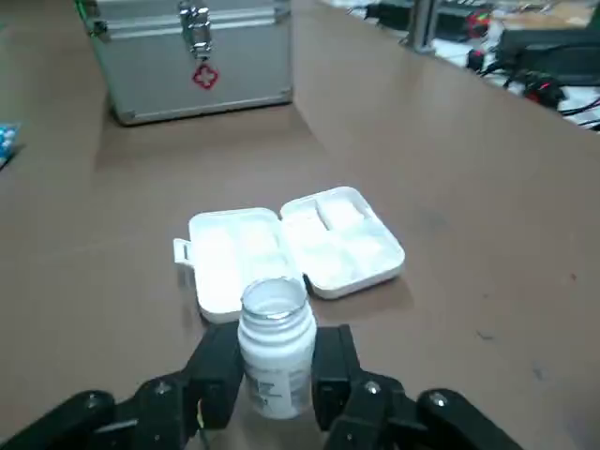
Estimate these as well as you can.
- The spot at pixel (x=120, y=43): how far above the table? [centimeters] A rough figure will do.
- It's 11 centimetres up.
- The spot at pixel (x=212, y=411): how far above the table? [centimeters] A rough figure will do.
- It's 10 centimetres up.
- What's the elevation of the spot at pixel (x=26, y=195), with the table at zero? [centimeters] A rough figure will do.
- It's 0 centimetres up.
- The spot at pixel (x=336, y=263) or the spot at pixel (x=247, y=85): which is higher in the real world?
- It's the spot at pixel (x=247, y=85).
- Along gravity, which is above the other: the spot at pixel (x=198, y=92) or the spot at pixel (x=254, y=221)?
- It's the spot at pixel (x=198, y=92).
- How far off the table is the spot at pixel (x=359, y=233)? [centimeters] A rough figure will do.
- It's 2 centimetres up.
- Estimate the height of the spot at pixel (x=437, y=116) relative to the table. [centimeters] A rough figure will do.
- Its height is 0 centimetres.
